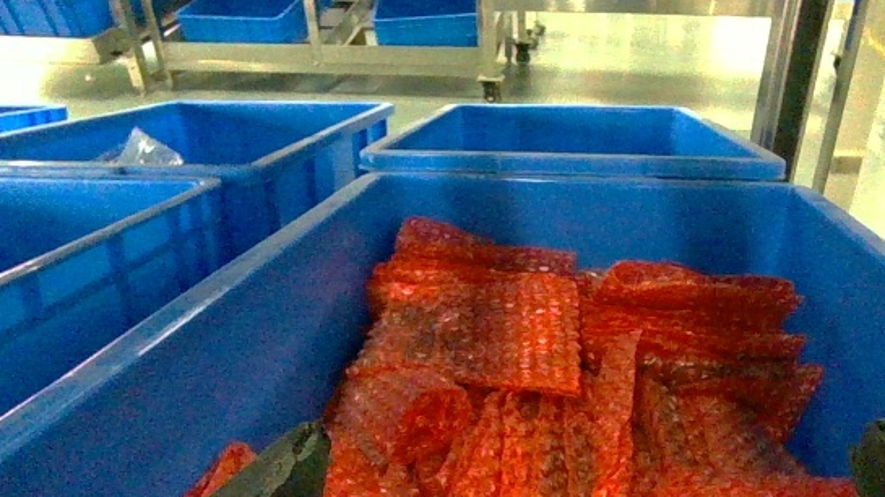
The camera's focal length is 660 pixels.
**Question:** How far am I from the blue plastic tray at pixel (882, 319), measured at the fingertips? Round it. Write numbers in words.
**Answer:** Thirty centimetres

